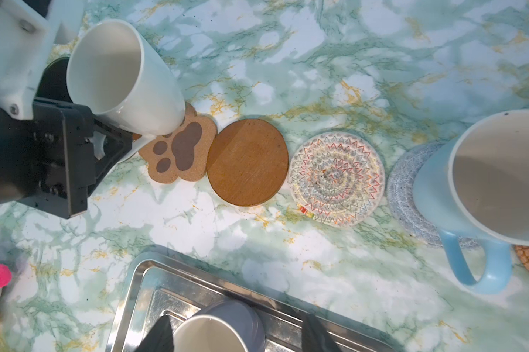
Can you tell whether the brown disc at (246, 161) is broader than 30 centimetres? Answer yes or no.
no
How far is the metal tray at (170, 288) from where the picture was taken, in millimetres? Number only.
333
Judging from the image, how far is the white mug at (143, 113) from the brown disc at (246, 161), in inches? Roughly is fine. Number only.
6
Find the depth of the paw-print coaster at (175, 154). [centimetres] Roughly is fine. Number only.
36
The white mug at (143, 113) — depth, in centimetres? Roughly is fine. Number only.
23
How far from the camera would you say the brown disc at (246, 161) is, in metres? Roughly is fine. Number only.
0.32
